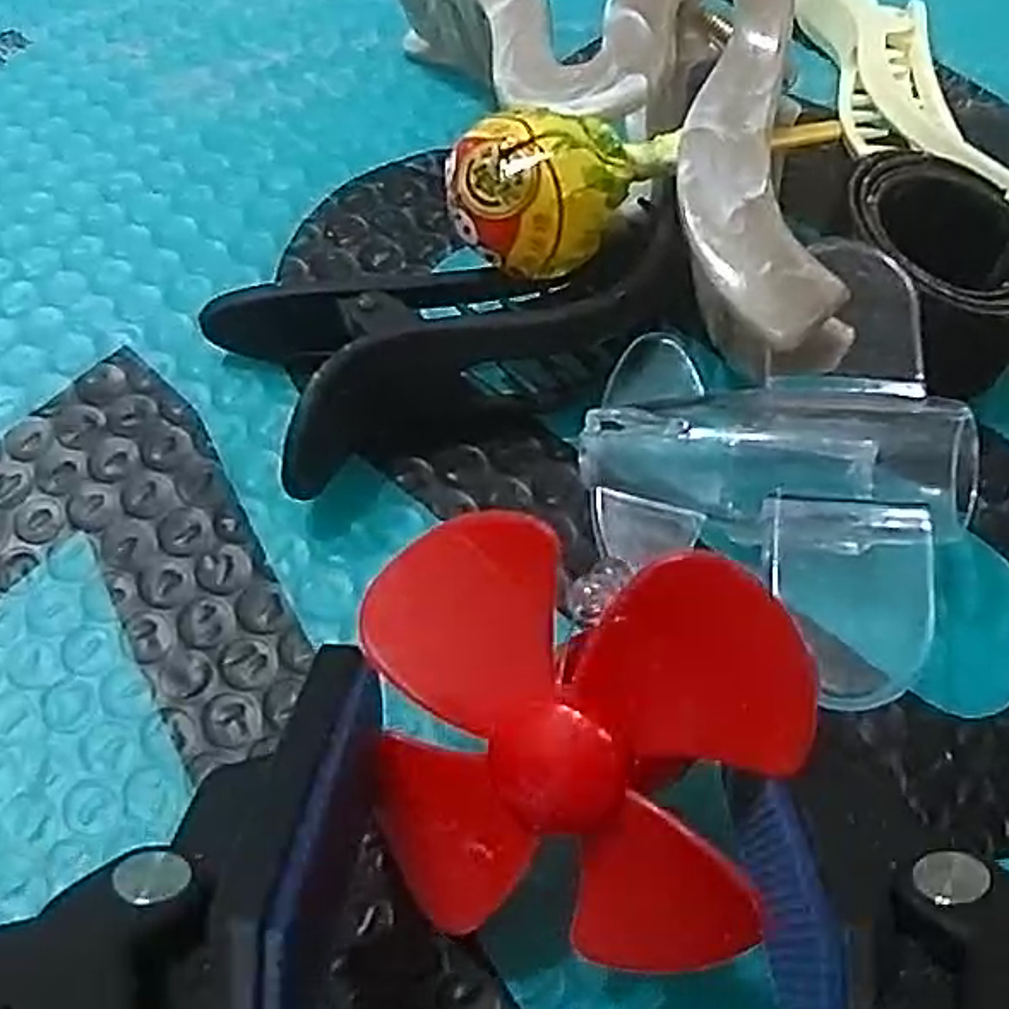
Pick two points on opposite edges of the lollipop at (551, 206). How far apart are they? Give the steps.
True size: about 2.5 cm
Opposite edges: (537, 280), (570, 113)
Size in pixels = sqrt((570 - 537)^2 + (280 - 113)^2) = 170 px
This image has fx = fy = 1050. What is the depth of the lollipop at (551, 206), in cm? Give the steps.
Distance from the camera = focal length * true size / size in pixels = 1050 * 2.5 / 170 = 15.4 cm
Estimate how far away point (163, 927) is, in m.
0.069
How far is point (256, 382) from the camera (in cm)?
16.6
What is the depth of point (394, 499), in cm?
15.7
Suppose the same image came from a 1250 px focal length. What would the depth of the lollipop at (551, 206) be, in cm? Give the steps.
Distance from the camera = focal length * true size / size in pixels = 1250 * 2.5 / 170 = 18.4 cm
